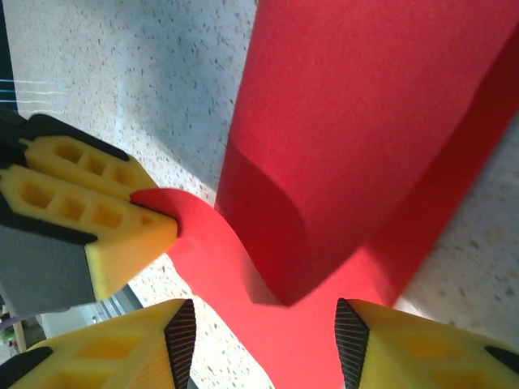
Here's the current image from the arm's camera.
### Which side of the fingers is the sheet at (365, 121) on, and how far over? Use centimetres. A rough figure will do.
That's 3 cm right.

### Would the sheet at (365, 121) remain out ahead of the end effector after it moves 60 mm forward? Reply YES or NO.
NO

